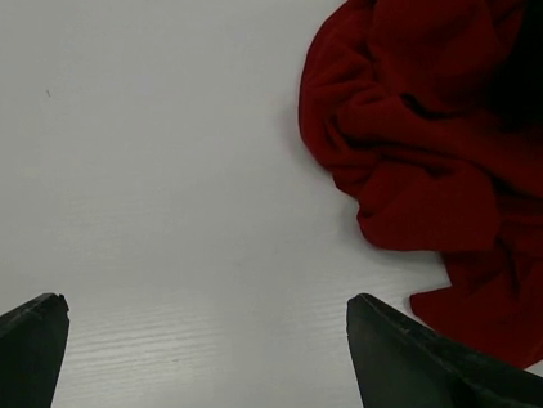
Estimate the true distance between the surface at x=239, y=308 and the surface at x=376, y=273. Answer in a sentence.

I'd say 4 in.

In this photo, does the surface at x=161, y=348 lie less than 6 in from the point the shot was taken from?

No

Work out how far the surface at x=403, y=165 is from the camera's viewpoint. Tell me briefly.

About 14 in from the camera.

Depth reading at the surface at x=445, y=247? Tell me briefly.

Roughly 13 in.

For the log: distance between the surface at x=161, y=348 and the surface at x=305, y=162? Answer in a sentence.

I get 7 in.

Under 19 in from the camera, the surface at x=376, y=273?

Yes

